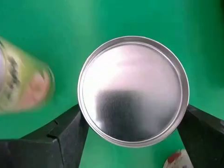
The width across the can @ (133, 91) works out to 2.7in.
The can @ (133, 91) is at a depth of 3.8in.
